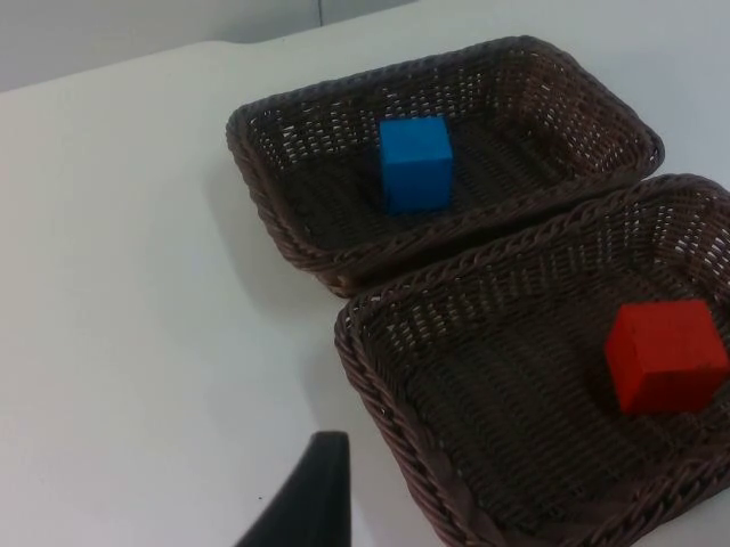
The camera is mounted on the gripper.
Teleop here, how wide is the blue cube so I can set the jaws, in inches? Tell me briefly. That'd be about 2.0 in.
Depth estimate for the blue cube, please. Use inches. Tell me briefly. Roughly 19.9 in from the viewpoint.
